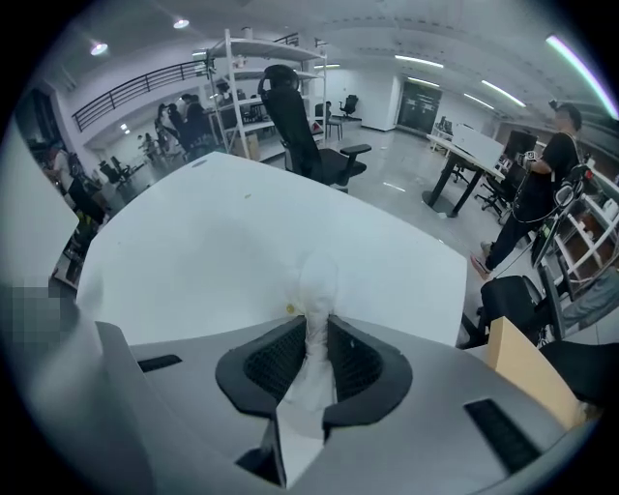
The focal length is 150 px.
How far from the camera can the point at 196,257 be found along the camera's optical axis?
156 mm

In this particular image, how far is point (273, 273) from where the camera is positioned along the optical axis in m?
0.144

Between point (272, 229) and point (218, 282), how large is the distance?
0.294 feet

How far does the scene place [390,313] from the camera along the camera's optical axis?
0.117m

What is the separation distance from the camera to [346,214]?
199mm

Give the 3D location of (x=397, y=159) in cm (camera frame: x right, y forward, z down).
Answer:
(167.6, 251.5, -181.1)

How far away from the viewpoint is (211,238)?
0.175 m

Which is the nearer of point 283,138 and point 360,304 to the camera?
point 360,304

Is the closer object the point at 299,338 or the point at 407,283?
the point at 299,338

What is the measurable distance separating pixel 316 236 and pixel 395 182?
2.233 m

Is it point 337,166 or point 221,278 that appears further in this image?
point 337,166

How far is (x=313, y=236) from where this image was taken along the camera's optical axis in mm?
174

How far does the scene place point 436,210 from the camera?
144.6cm

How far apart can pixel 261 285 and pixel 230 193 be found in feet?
0.661

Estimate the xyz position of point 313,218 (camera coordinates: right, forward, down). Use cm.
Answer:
(-0.3, 19.3, -3.7)

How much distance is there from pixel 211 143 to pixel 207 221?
381.2 cm

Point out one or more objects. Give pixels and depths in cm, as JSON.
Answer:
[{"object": "black office chair", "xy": [301, 117], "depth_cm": 56.6}, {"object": "table", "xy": [194, 252], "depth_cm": 16.0}, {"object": "white twisted tissue", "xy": [318, 285], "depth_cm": 13.1}]

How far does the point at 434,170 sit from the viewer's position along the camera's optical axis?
2281 mm
